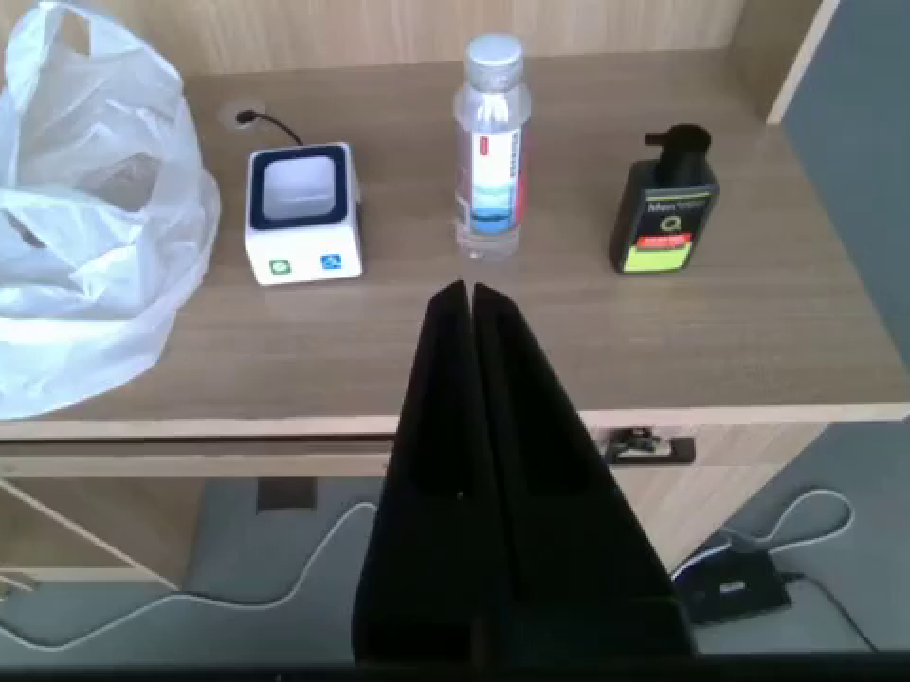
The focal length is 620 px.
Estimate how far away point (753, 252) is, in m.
0.566
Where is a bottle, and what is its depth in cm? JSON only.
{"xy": [672, 190], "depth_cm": 46.8}
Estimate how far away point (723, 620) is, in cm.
105.8
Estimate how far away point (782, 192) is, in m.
0.605
